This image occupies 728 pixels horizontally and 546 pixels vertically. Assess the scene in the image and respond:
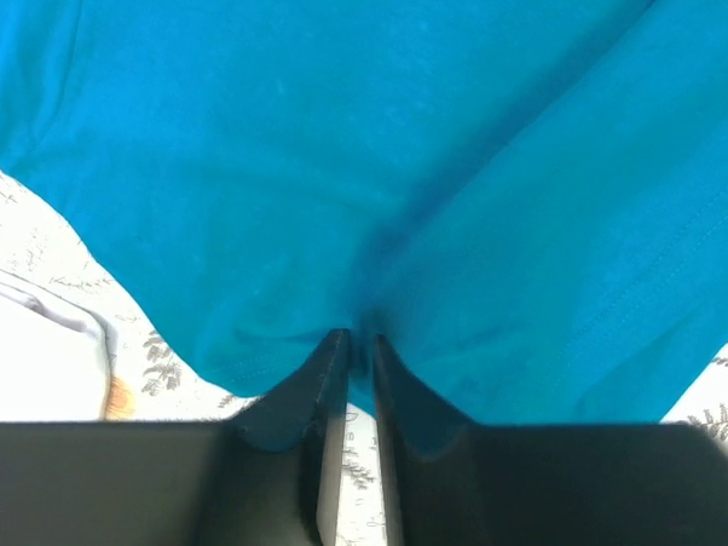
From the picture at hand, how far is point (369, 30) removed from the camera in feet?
0.557

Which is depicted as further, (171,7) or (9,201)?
(9,201)

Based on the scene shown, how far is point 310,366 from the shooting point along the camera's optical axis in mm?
109

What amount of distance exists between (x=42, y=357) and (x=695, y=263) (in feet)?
0.989

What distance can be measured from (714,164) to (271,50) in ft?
0.531

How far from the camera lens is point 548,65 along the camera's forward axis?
0.160m

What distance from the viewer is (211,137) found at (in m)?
0.197

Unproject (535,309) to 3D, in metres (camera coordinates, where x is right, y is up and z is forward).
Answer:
(0.066, -0.014, 0.184)

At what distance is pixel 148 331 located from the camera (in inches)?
9.50

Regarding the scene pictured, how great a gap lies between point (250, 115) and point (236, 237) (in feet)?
0.172

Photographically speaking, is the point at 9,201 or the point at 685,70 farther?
the point at 9,201

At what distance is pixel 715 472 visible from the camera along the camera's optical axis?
0.031m

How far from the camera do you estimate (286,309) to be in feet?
0.691

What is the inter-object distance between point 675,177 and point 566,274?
4.8cm

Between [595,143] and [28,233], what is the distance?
261mm

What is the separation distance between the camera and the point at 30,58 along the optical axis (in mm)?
204

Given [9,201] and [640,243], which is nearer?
[640,243]

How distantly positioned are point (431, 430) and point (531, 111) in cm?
13.3

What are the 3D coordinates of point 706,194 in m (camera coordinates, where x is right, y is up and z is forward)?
(0.119, 0.027, 0.164)

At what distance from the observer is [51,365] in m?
0.246

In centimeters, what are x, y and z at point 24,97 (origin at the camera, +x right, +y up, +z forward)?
(-15.1, 7.8, 21.0)

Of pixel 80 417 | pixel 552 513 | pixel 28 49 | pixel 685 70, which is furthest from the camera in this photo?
pixel 80 417

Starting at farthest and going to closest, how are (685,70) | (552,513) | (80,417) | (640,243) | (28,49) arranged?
(80,417), (28,49), (640,243), (685,70), (552,513)
